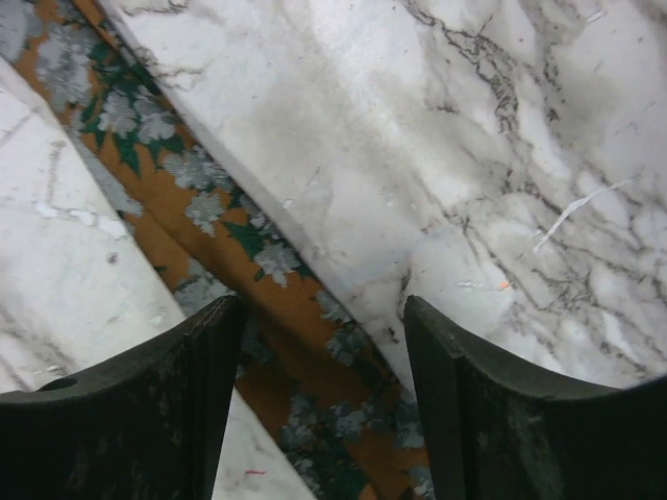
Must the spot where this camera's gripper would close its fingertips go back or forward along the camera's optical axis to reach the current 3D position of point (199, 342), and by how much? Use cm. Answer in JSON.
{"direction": "back", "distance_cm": 4.3}

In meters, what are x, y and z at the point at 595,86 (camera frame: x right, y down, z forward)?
(0.089, -0.057, 0.139)

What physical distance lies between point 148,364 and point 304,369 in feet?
0.269

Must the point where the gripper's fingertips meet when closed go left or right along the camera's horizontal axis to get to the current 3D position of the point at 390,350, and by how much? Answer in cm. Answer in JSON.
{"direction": "right", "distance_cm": 2.6}

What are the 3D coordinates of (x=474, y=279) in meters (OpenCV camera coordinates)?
(0.051, 0.010, 0.150)

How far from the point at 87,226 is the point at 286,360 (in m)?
0.097

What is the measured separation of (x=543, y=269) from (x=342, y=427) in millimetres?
97

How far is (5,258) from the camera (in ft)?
0.555

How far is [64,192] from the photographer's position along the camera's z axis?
16.3cm

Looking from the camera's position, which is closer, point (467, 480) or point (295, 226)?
point (467, 480)

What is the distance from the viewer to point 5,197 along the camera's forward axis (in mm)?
166

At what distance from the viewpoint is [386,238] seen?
15.2 cm

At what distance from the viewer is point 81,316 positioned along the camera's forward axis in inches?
6.63

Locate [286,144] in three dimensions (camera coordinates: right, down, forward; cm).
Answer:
(-1.9, -4.0, 15.2)

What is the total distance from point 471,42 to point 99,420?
15.2 cm

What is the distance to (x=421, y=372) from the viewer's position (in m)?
0.124

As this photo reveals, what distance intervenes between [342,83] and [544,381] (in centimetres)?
11.9

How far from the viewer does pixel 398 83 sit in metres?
0.145

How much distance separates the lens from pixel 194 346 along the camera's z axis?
0.103m

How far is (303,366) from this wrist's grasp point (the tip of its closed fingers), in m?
0.028

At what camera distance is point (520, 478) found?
6.2cm

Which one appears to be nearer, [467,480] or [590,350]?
[467,480]

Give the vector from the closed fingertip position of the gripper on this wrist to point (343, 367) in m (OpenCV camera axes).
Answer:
(0.008, 0.025, 0.008)

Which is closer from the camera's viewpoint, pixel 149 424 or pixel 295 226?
pixel 149 424

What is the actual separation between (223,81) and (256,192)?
0.043 metres
